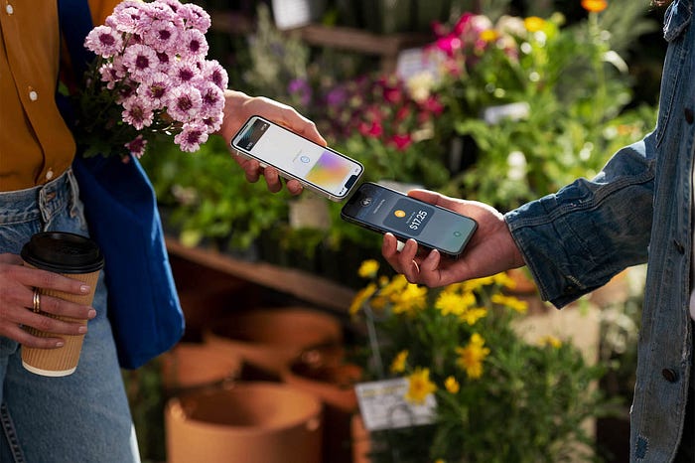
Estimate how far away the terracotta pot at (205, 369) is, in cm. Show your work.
Opposite edges: (161, 378), (241, 359)
Real size ≈ 27.3 cm
Size in pixels = √((241 - 161)² + (378 - 359)²) = 82 px
Focal length ≈ 920 px
Depth = focal length · real size / size in pixels = 920 · 27.3 / 82 = 306.3 cm
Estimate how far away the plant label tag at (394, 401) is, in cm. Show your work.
Opposite edges: (359, 408), (435, 397)
Real size ≈ 17.8 cm
Size in pixels = √((435 - 359)² + (408 - 397)²) = 77 px
Depth = focal length · real size / size in pixels = 920 · 17.8 / 77 = 212.7 cm
